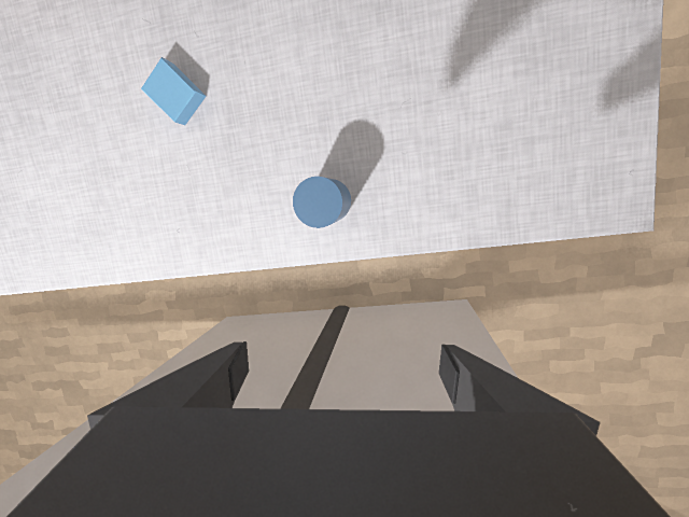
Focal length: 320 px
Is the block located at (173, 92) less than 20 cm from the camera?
No.

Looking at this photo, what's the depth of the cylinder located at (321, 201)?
Approx. 24.0 cm.

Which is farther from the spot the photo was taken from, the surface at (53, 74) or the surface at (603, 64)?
The surface at (53, 74).

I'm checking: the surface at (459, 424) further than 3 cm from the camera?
Yes.

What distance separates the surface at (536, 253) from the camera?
Approx. 107.1 cm.

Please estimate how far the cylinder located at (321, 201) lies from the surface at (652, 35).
Approx. 26.1 cm.

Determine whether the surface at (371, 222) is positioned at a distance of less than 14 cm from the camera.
No.

